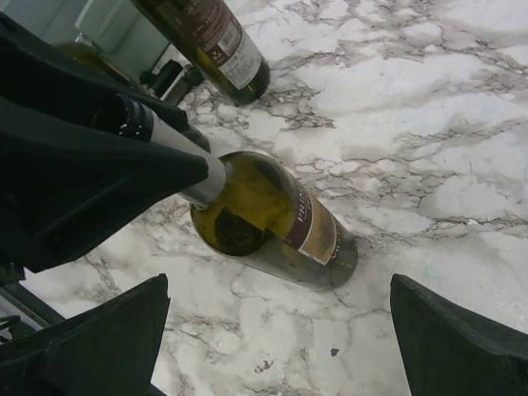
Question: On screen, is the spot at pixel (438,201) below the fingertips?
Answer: no

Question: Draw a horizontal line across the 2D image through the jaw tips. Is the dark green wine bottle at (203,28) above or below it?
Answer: above

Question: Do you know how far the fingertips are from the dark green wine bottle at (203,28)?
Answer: approx 0.348 metres

